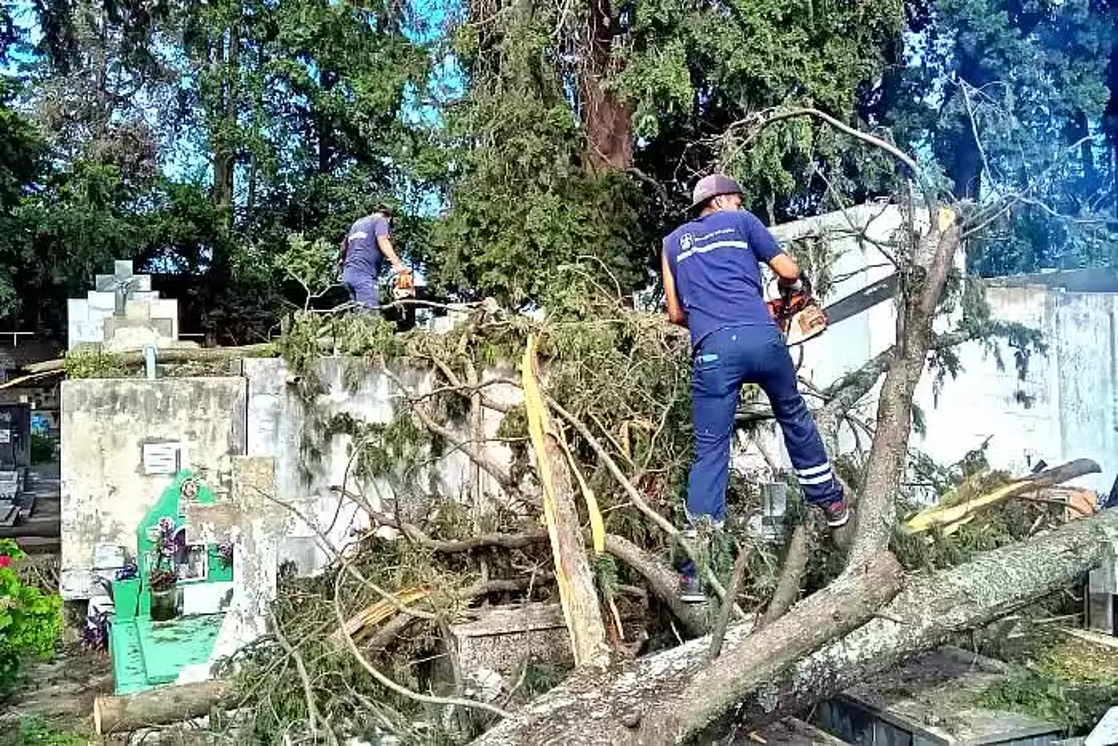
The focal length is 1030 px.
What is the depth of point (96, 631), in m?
6.145
